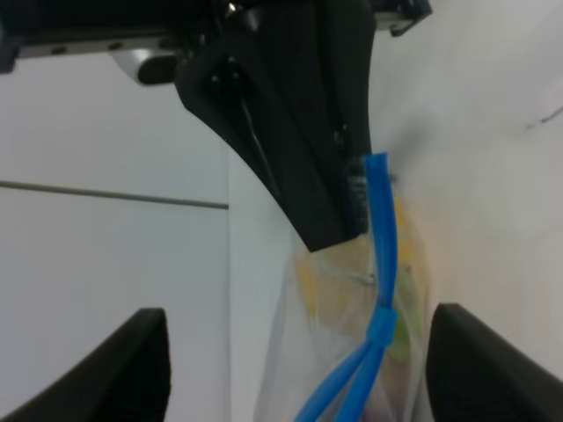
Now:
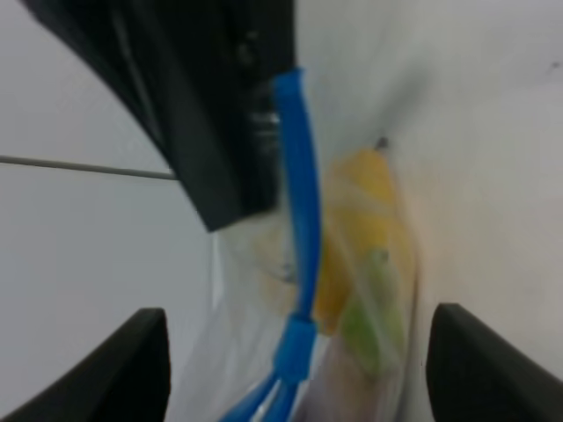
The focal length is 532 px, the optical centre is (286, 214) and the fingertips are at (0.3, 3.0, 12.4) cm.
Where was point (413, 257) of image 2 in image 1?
[427, 268]
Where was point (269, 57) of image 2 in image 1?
[357, 141]
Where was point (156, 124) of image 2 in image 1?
[272, 181]
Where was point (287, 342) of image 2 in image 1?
[377, 321]
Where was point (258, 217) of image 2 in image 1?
[349, 244]
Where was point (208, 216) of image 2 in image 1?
[310, 243]
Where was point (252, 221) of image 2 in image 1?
[344, 246]
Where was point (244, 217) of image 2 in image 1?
[340, 244]
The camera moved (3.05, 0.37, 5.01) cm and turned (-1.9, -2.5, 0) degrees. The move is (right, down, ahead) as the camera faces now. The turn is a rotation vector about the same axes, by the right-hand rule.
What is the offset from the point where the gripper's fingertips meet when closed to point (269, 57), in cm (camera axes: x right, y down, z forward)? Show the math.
In image 1: (357, 141)
Lens distortion: small
With the camera's turn undone = (357, 141) rotated by (1.9, 2.5, 0) degrees = (381, 122)
Disparity in x = 381 − 269 = 112 px
Pixels from centre = 381 − 286 = 95 px
Depth = (focal length × move right − pixels from centre × move ahead) ÷ disparity = (532 × 3.05 − 95 × 5.01) ÷ 112 = (1622.6 − 475.95) ÷ 112 = 1146.65 ÷ 112 = 10.2 cm
Right of the camera = (x − centre x) × depth ÷ focal length = (269 − 286) × 10.2 ÷ 532 = -0.3 cm
Down from the camera = (y − centre y) × depth ÷ focal length = (57 − 214) × 10.2 ÷ 532 = -3.0 cm
From the fingertips = (right, down, depth) − fingertips = (-0.3, -3.0, 10.2) − (0.3, 3.0, 12.4) = (-0.6, -6.0, -2.2) cm
Is that point where the fingertips would close? no
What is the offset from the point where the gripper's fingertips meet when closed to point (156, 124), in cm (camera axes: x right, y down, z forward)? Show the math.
In image 1: (272, 181)
Lens distortion: small
With the camera's turn undone = (272, 181) rotated by (1.9, 2.5, 0) degrees = (295, 163)
Disparity in x = 295 − 156 = 139 px
Pixels from centre = 295 − 286 = 9 px
Depth = (focal length × move right − pixels from centre × move ahead) ÷ disparity = (532 × 3.05 − 9 × 5.01) ÷ 139 = (1622.6 − 45.09) ÷ 139 = 1577.51 ÷ 139 = 11.3 cm
Right of the camera = (x − centre x) × depth ÷ focal length = (156 − 286) × 11.3 ÷ 532 = -2.8 cm
Down from the camera = (y − centre y) × depth ÷ focal length = (124 − 214) × 11.3 ÷ 532 = -1.9 cm
From the fingertips = (right, down, depth) − fingertips = (-2.8, -1.9, 11.3) − (0.3, 3.0, 12.4) = (-3.1, -4.9, -1.1) cm
Is that point where the fingertips would close? no
